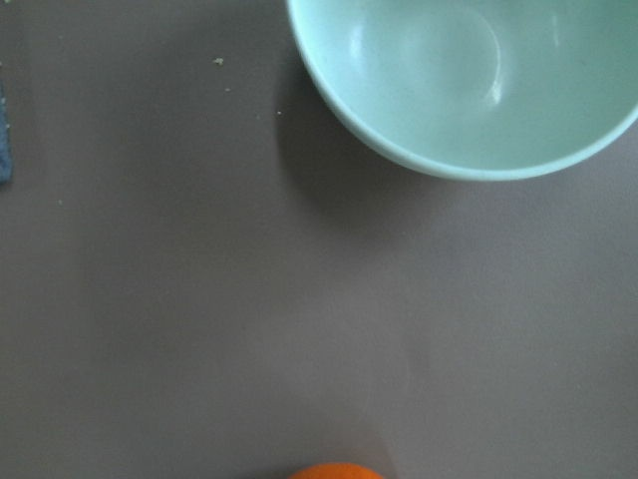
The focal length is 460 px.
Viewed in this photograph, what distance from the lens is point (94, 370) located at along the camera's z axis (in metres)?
0.194

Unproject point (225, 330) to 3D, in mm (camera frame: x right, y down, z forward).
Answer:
(-40, 40, 197)

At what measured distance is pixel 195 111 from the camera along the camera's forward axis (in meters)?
0.202

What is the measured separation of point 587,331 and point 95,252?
0.218 meters

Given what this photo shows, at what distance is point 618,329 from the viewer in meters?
0.205

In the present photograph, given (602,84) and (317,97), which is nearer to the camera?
(602,84)

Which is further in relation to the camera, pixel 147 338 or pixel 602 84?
pixel 147 338

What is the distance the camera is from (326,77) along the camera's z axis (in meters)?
0.151

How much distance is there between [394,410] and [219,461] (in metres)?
0.077

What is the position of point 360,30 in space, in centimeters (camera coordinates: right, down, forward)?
(1.7, -8.8, 19.6)

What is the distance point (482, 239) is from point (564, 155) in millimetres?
61

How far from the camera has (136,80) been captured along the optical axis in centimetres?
20.2

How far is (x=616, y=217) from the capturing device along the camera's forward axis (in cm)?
20.8

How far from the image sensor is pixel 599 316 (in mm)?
205

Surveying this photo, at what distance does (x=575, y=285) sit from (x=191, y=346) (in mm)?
170

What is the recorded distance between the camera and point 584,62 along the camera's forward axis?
18.1 cm

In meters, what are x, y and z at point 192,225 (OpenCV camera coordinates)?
(-0.055, -0.006, 0.199)

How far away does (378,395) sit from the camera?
0.651ft

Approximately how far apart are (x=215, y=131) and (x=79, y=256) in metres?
0.079

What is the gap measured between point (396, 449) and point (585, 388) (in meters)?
0.088
